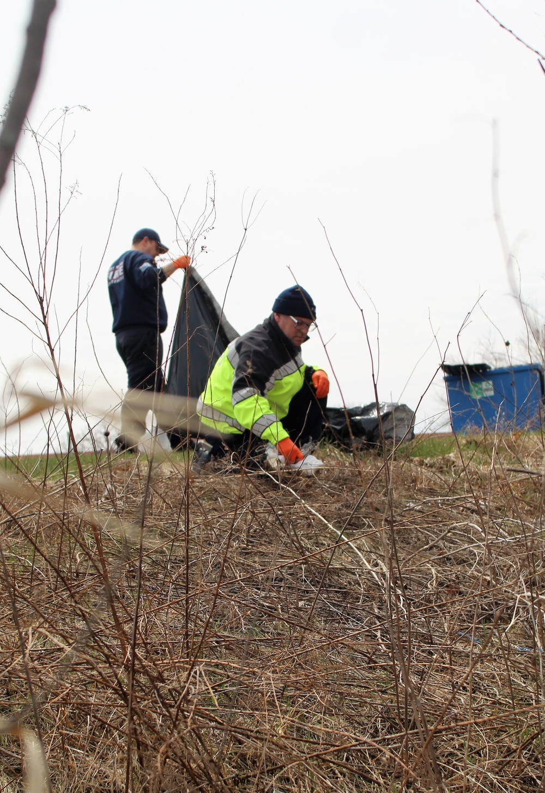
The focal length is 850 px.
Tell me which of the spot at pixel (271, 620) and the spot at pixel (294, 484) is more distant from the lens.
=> The spot at pixel (294, 484)
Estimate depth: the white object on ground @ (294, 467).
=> 4.75 metres
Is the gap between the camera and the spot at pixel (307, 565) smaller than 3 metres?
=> Nope
